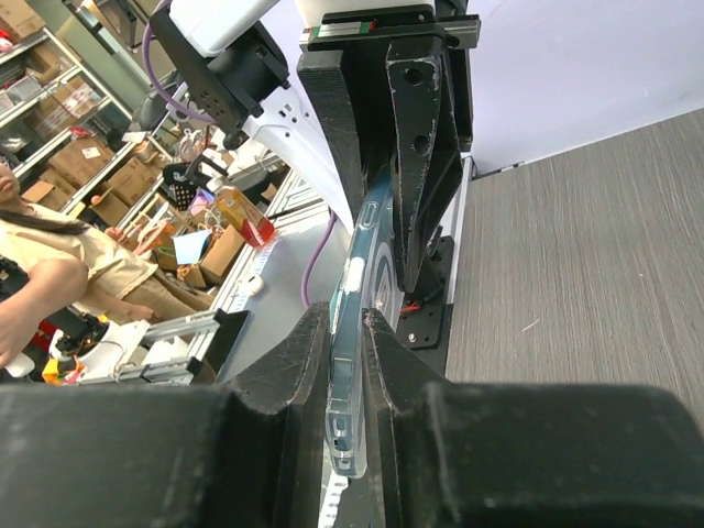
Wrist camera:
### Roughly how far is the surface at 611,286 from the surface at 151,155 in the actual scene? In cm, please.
Around 418.2cm.

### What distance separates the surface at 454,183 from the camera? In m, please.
Somewhere near 0.248m.

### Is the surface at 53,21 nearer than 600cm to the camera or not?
Yes.

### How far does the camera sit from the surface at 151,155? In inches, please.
Roughly 154.3in.

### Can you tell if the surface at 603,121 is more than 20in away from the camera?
Yes.

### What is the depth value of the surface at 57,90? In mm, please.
The surface at 57,90 sits about 3370mm away.

